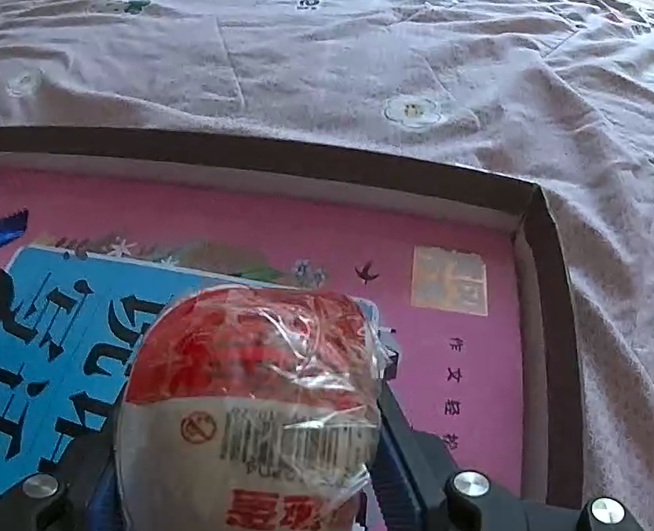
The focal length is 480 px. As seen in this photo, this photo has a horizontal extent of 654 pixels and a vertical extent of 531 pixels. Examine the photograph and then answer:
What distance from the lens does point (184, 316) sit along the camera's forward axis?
0.088 m

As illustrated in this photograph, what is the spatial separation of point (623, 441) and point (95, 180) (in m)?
0.268

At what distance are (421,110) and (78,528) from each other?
0.844ft

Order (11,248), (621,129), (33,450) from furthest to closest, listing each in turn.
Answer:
(621,129) > (11,248) > (33,450)

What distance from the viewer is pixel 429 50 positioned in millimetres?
312

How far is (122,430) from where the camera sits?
80 mm

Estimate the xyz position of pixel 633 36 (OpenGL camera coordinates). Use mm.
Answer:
(349, 247, -410)

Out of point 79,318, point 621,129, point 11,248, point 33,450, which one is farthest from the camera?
point 621,129

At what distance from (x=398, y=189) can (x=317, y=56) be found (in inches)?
5.55

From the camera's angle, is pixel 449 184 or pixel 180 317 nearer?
pixel 180 317

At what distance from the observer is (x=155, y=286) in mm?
187

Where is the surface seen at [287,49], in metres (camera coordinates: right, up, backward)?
(-0.023, 0.146, -0.304)

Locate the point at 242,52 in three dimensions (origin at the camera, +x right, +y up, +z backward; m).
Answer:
(-0.054, 0.144, -0.301)

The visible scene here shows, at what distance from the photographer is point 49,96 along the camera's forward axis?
27.2 centimetres

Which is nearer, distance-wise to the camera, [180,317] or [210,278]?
[180,317]

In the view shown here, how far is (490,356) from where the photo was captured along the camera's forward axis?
0.173 meters

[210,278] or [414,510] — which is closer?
[414,510]

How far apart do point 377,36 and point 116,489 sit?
13.08 inches

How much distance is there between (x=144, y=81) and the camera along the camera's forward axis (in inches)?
11.04

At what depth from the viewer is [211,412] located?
74 millimetres

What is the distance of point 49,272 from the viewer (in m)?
0.189

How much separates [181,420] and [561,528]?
71 millimetres

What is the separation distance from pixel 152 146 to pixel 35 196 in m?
0.072
